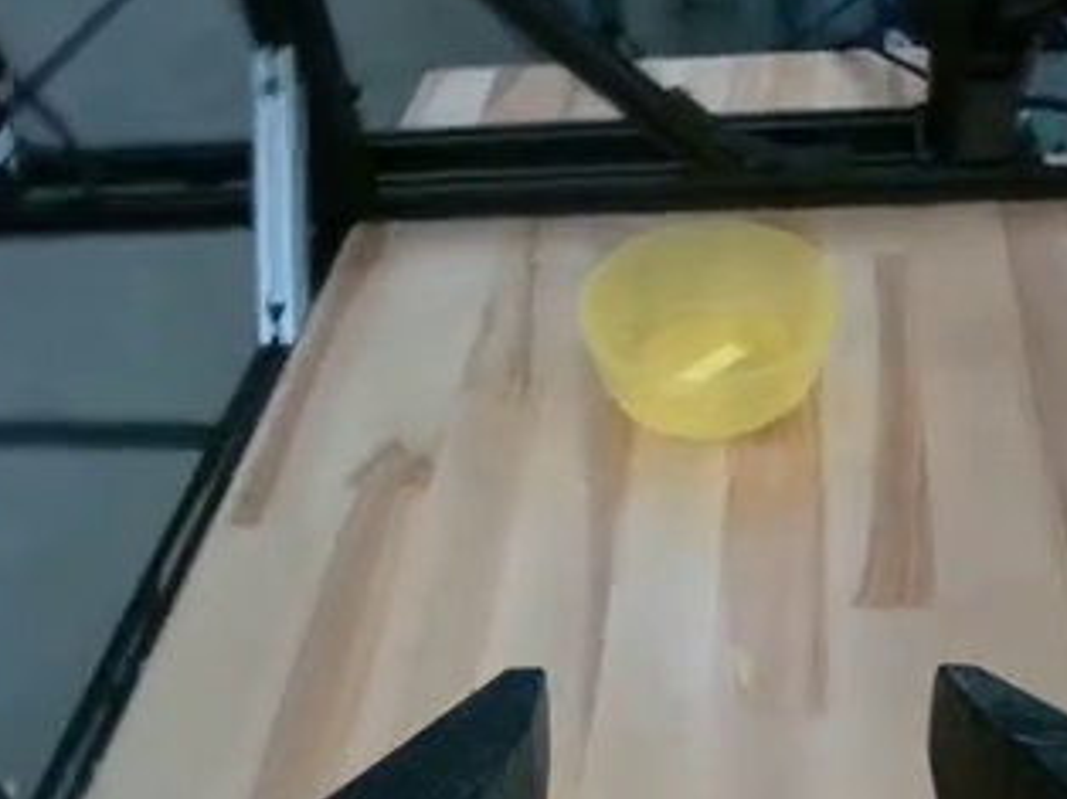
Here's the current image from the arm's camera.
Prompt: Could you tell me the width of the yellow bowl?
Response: About 11.1 centimeters across.

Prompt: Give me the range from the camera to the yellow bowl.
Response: 54.0 centimeters, roughly.

